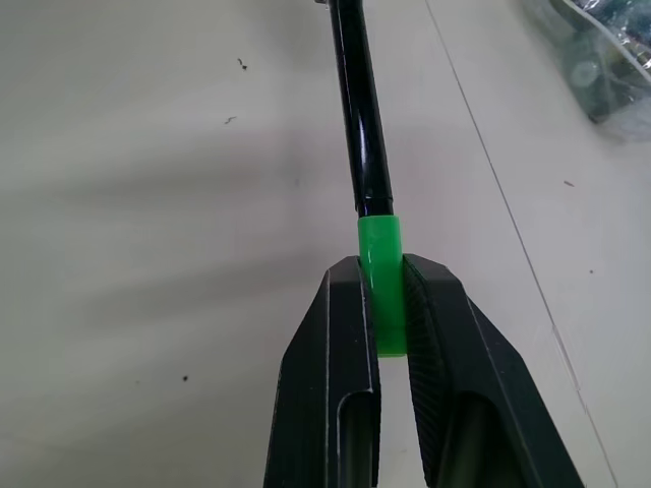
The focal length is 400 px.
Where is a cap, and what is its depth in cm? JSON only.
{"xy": [379, 244], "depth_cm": 9.6}
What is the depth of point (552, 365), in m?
0.24
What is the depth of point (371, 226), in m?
0.10
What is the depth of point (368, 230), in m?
0.10
